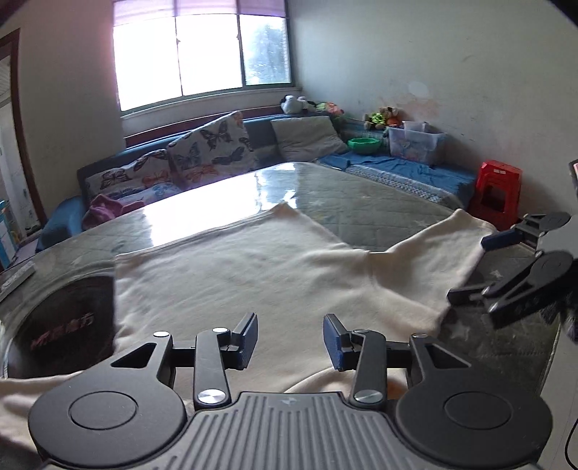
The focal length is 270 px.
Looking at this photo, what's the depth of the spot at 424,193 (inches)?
about 55.0 in

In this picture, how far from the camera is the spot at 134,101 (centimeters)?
about 197.7 cm

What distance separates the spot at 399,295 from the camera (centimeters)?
about 24.9 cm

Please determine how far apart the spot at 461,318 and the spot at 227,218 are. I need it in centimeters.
about 38.0 cm

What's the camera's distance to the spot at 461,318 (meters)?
about 0.224 m

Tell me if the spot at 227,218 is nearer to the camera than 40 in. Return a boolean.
true

